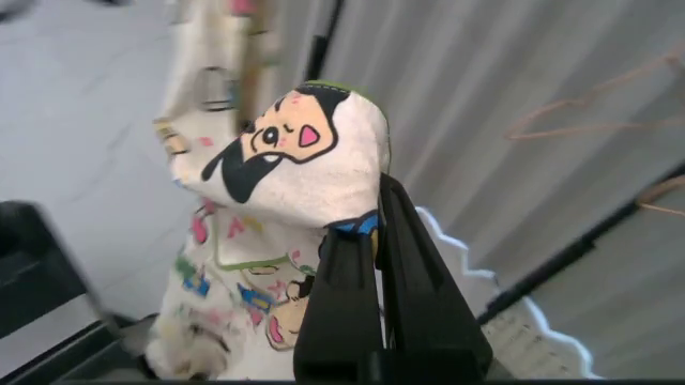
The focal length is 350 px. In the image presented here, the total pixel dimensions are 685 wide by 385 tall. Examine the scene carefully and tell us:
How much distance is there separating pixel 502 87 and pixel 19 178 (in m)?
1.664

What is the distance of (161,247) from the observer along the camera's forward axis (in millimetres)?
1136

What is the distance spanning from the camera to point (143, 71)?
1696 mm

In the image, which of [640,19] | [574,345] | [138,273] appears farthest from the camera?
[574,345]

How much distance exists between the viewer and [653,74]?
2.929ft

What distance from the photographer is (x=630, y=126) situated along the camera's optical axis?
3.145 ft

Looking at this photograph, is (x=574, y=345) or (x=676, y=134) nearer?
(x=676, y=134)

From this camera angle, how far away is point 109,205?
3.853 feet

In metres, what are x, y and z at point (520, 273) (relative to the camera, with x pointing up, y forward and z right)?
(-0.318, 1.358, 0.716)

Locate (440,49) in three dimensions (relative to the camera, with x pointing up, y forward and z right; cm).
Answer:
(52.4, 125.2, 36.6)

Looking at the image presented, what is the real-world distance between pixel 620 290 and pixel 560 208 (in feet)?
1.080

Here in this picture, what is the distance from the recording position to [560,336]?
4.422 feet

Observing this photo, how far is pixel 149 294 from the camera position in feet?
3.365

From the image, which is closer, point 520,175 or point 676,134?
point 676,134

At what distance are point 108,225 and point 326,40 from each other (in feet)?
3.026

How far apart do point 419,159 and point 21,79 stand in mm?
1713

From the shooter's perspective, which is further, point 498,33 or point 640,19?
point 498,33

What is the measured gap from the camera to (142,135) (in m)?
1.434

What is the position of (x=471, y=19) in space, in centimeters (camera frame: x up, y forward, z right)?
(58.0, 114.1, 43.9)

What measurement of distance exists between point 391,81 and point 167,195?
0.995 metres

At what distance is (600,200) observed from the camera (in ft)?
3.529

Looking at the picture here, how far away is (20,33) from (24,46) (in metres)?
0.111

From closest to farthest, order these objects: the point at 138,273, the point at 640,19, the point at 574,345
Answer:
the point at 640,19 → the point at 138,273 → the point at 574,345
